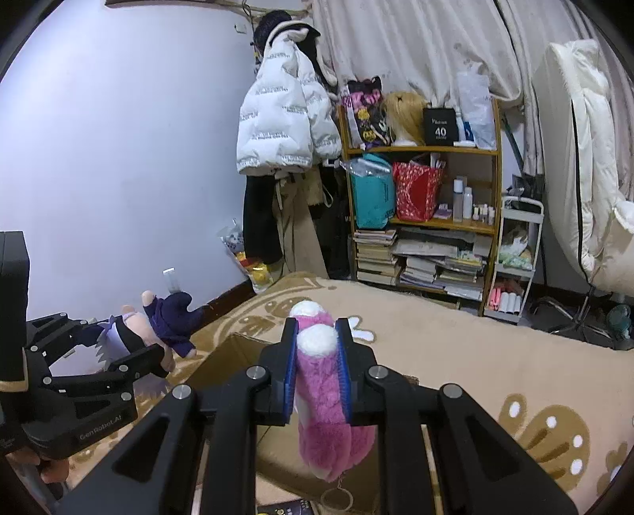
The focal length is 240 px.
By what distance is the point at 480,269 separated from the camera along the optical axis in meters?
0.910

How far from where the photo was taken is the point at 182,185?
1029mm

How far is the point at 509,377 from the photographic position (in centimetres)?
26.7

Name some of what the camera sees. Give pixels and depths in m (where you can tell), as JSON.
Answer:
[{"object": "pink plush bear", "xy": [329, 420], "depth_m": 0.098}, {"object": "box", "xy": [230, 357], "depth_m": 0.300}, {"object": "white chair", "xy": [587, 178]}, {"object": "hanging white jacket", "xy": [285, 119], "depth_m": 0.793}, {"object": "cluttered shelf", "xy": [420, 206], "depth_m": 0.956}]

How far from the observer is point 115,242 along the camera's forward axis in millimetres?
826

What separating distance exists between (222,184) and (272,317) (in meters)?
0.942

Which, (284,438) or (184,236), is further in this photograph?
(184,236)

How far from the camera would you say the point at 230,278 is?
4.440 feet

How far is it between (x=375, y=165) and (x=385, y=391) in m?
1.026

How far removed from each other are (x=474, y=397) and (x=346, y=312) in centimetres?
31.1

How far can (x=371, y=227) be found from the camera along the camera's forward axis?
1.085 meters

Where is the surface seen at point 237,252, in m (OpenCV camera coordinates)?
(-0.407, -0.051, 1.214)

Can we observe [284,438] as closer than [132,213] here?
Yes

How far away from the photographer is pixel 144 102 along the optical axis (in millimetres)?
751

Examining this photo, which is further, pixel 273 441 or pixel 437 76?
pixel 437 76

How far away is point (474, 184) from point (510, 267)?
0.430 meters

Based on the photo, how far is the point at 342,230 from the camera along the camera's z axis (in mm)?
1242

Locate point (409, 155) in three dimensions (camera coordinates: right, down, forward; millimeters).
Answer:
(399, -461, 922)
